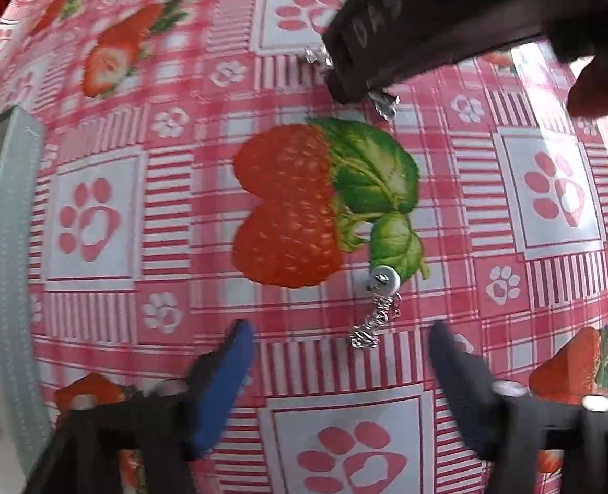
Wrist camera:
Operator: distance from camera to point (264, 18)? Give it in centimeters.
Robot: 16.0
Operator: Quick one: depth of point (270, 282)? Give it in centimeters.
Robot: 13.4
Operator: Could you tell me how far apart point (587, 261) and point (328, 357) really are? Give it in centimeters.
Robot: 14.9
